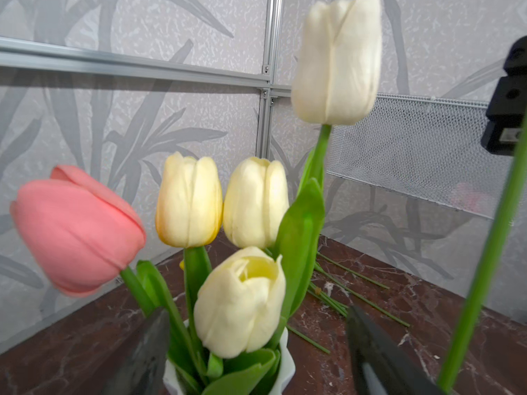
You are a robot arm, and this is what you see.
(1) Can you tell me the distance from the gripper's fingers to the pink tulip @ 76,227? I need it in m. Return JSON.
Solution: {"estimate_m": 0.074}
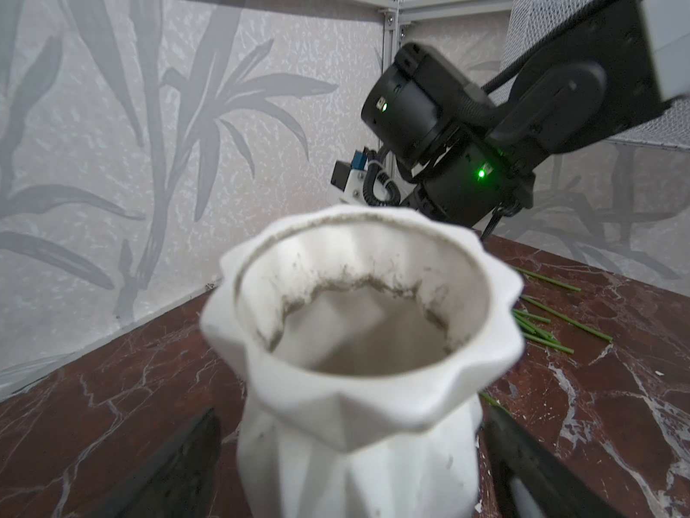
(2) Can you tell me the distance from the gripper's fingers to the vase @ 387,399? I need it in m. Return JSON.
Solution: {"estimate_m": 0.059}
